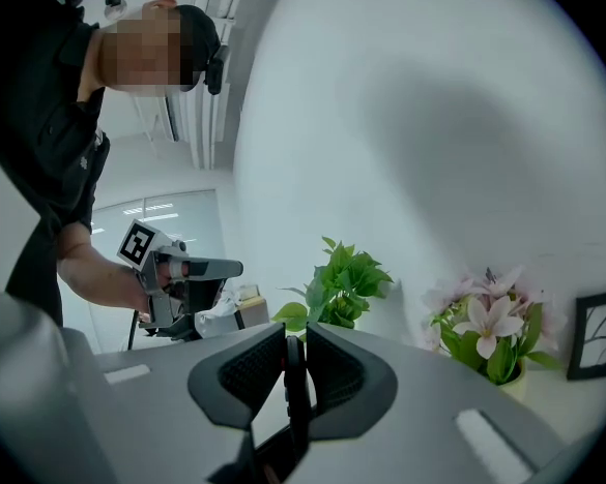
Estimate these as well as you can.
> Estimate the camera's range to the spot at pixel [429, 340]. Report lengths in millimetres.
142 millimetres
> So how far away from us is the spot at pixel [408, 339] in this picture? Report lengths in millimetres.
280 millimetres
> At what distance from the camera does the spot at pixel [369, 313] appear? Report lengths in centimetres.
38.2 centimetres
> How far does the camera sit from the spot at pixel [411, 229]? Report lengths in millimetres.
263 millimetres
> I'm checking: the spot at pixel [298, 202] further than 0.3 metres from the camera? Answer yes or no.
Yes
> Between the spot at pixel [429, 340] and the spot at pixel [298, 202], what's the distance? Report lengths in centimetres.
57.5 centimetres
